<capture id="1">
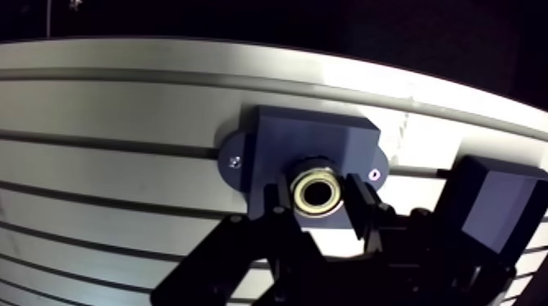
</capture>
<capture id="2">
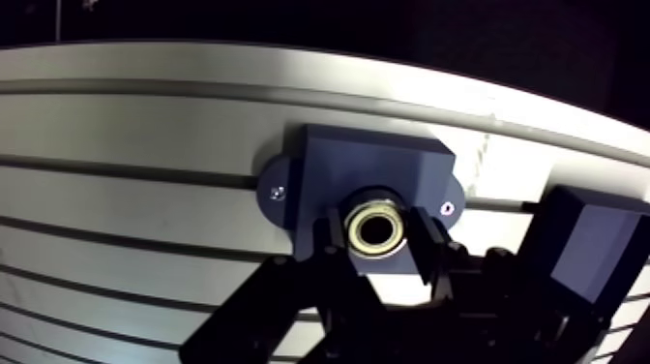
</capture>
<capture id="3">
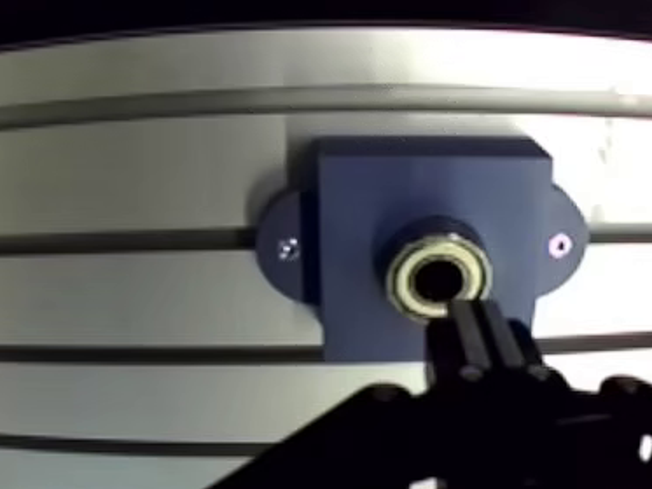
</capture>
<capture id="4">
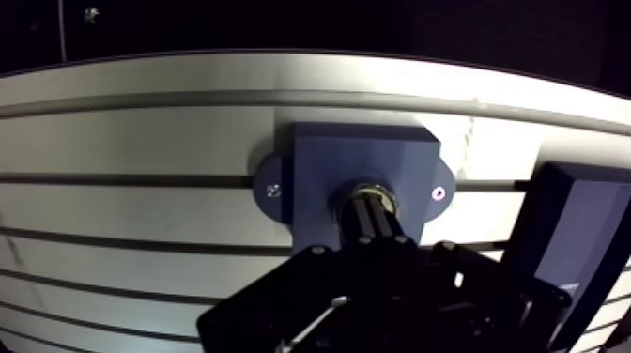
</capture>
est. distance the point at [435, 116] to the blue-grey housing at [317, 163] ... 2.9 in.
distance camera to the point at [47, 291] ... 9.9 in.
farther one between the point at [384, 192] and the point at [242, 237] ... The point at [242, 237].
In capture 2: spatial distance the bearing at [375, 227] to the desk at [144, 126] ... 5.2 in.
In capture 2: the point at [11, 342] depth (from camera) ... 10.6 in.
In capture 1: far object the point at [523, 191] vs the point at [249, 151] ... The point at [523, 191].
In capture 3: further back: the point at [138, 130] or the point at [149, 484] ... The point at [149, 484].
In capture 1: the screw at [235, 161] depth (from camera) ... 8.0 in.
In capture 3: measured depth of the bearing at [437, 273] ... 8.5 in.
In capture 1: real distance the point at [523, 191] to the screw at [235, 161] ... 11.2 in.
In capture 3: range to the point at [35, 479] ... 11.5 in.
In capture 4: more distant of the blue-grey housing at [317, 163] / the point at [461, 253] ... The blue-grey housing at [317, 163].
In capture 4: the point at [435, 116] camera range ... 7.6 in.
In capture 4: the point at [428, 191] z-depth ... 7.3 in.
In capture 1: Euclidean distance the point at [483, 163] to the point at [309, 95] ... 5.9 in.
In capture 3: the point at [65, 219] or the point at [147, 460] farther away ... The point at [147, 460].
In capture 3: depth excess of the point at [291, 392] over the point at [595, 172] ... 1.5 in.
